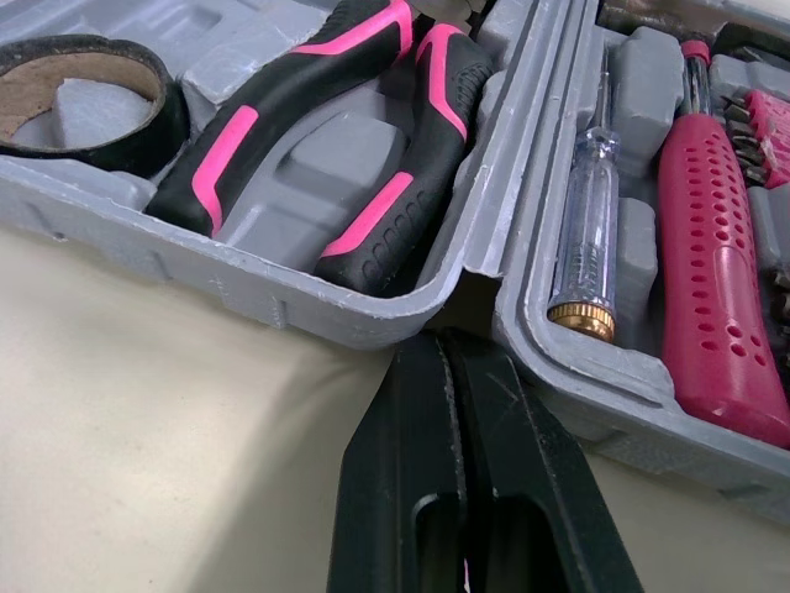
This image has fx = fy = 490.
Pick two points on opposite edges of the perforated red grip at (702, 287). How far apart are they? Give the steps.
Physical size ≈ 2.1 cm
Edge pixels: (665, 295), (756, 277)
Size in pixels = √((756 − 665)² + (295 − 277)²) = 93 px
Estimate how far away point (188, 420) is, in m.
0.092
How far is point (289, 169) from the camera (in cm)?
11.6
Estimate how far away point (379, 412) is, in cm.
6.9
